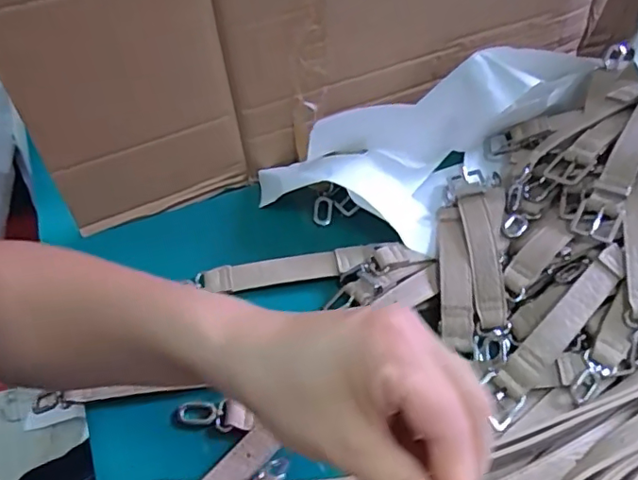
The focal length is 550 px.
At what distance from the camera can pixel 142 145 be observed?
0.489 metres

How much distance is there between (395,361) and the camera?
199 mm

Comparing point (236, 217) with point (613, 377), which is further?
point (236, 217)

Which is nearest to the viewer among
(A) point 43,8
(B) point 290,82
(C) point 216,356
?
(C) point 216,356

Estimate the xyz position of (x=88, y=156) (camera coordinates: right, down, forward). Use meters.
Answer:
(-0.200, -0.072, 0.476)

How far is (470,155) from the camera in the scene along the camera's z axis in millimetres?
564

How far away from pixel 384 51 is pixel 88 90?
27.4 cm

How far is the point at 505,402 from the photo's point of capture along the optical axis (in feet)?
1.366

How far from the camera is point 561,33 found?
0.607m

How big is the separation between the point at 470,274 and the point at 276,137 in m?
0.231

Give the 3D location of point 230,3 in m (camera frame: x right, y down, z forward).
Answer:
(-0.071, -0.190, 0.443)

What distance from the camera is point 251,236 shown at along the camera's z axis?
52.9 centimetres

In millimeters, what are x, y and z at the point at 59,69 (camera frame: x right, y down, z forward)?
(-195, -128, 415)

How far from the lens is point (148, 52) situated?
43.3 cm

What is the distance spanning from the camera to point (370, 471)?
20.4cm

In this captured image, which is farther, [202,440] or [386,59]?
[386,59]

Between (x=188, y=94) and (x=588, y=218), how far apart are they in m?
0.359

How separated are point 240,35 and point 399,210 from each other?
8.14 inches

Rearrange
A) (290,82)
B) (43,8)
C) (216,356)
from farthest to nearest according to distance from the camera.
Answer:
(290,82), (43,8), (216,356)

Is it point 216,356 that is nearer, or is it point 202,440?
point 216,356

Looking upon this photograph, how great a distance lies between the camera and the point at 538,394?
0.421 meters

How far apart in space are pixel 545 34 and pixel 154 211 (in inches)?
17.85

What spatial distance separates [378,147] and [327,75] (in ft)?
0.278
